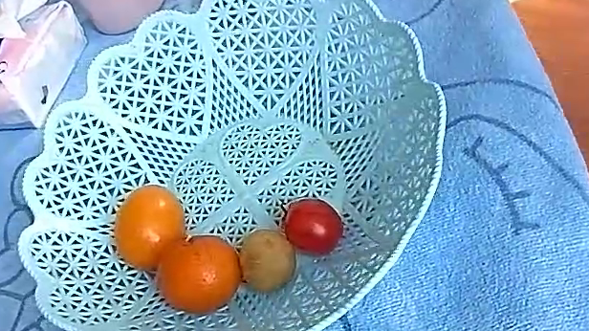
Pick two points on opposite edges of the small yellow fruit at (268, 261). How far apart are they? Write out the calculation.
Actual span ≈ 2.8 cm
Edges: (268, 229), (268, 291)
Span in the image = 291 − 229 = 62 px
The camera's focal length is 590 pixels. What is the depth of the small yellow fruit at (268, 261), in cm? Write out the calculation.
Depth = focal length × actual span ÷ span in the image = 590 × 2.8 ÷ 62 = 26.6 cm
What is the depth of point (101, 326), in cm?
26.1
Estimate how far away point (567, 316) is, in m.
0.210
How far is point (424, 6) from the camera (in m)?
0.331
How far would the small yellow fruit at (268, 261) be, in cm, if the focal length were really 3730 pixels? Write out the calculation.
Depth = focal length × actual span ÷ span in the image = 3730 × 2.8 ÷ 62 = 168.5 cm
